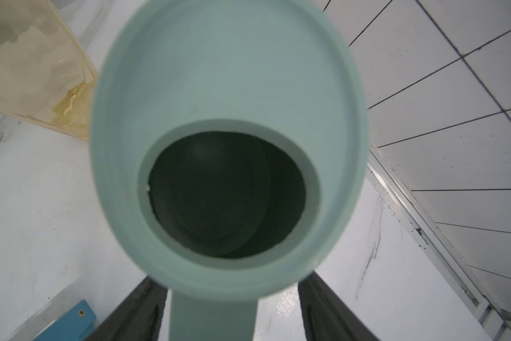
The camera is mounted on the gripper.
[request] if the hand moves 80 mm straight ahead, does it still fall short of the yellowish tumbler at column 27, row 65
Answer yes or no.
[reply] no
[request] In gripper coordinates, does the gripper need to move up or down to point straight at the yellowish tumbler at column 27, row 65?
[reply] up
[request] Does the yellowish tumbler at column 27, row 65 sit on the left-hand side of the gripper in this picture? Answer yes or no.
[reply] yes
